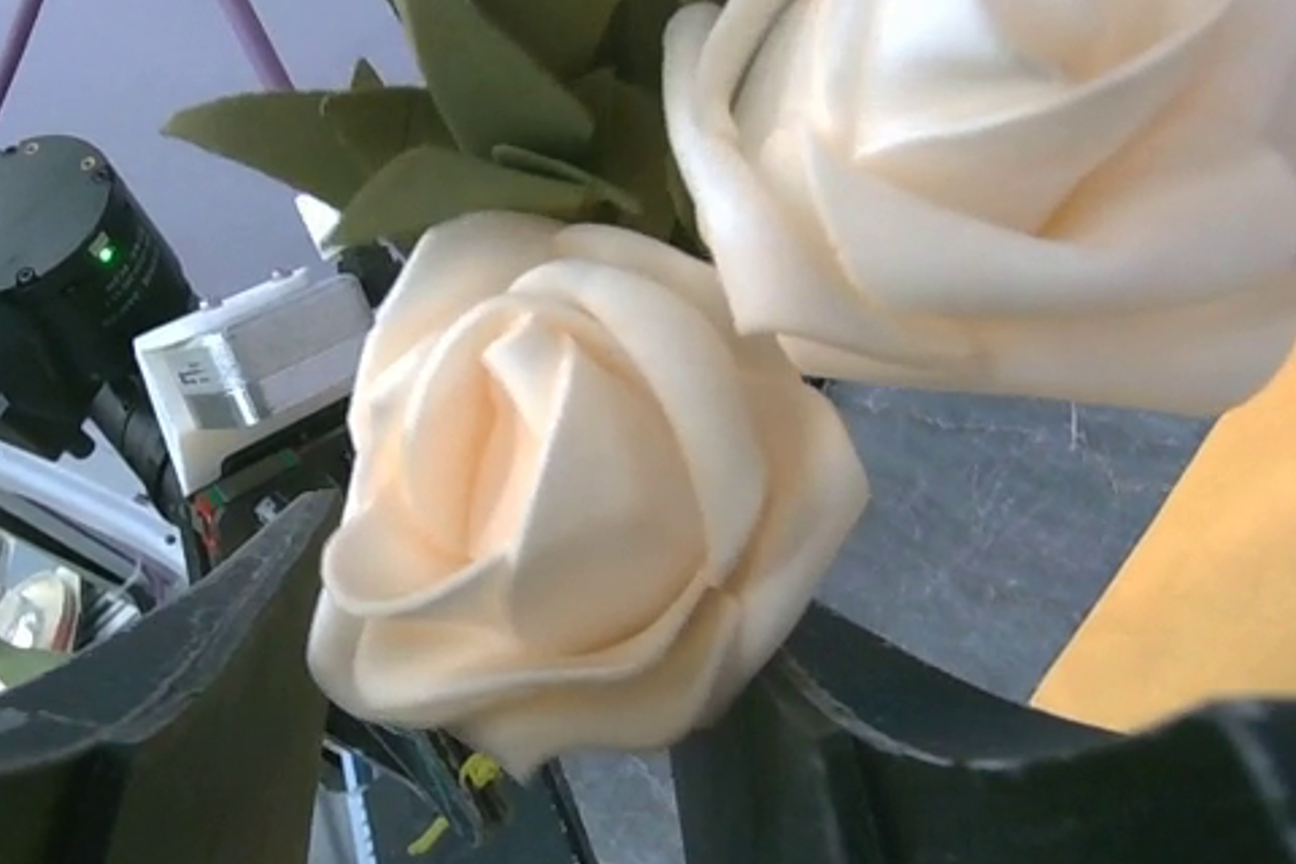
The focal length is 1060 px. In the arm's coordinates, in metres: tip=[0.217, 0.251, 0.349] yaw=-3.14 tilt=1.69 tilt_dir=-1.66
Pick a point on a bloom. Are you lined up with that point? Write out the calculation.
Bloom: at (606, 498)
Where the gripper would land, going straight down: below the picture
Offset right in the picture ≈ 0.038 m
Offset up in the picture ≈ -0.042 m (as if seen from straight overhead; perspective puts the point's pixel above the landing spot)
Picture right, in the arm's axes = (cos(yaw), sin(yaw)) = (cos(-3.14), sin(-3.14)) = (-1.000, -0.002)
Picture up, in the arm's axes = (-sin(yaw), cos(yaw)) = (0.002, -1.000)
Move = offset right × picture right + offset up × picture up = 0.038 × (-1.000, -0.002) + (-0.042) × (0.002, -1.000) = (-0.038, 0.042) m
New position = tip + move = (0.217, 0.251) + (-0.038, 0.042) = (0.179, 0.293) m
Length of the move = √((-0.038)² + 0.042²) = 0.057 m
Lined up (within 0.02 m)? 0.057 ≥ 0.02, so no
